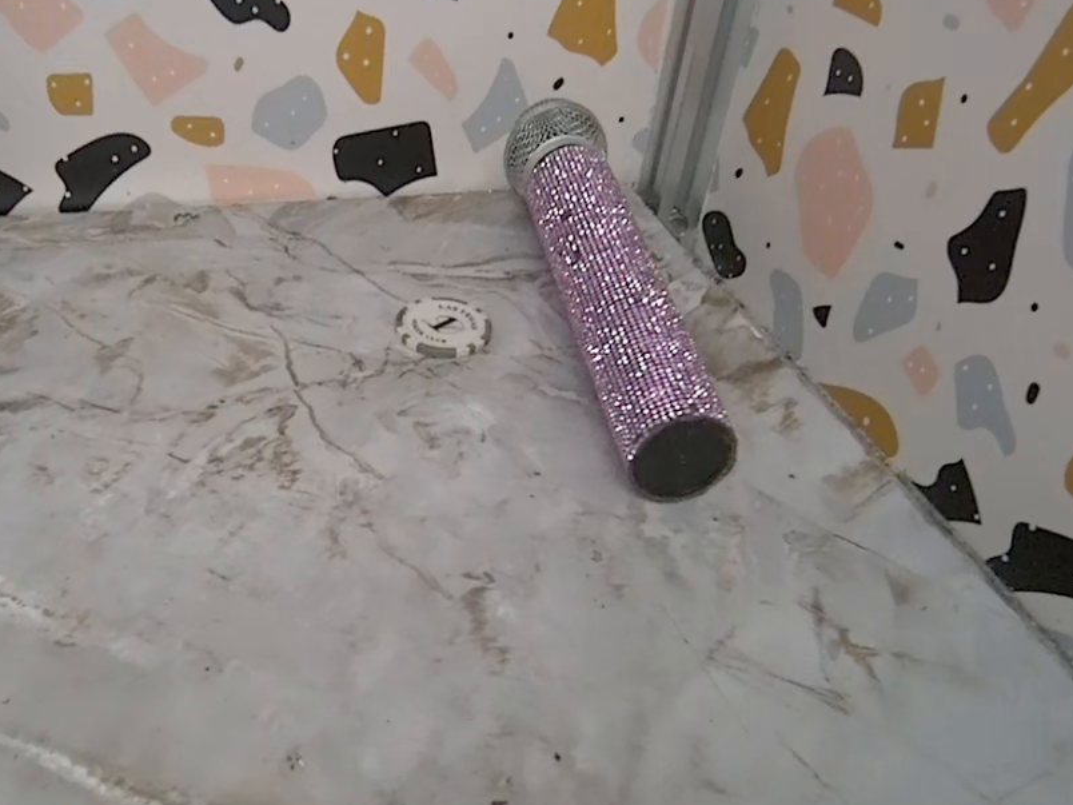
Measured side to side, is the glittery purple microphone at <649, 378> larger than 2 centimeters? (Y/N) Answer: Y
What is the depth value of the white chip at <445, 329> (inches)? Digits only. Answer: 14.6
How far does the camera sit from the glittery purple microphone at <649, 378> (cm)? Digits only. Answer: 29.7
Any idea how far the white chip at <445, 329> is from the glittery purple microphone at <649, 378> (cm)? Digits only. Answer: 10.2
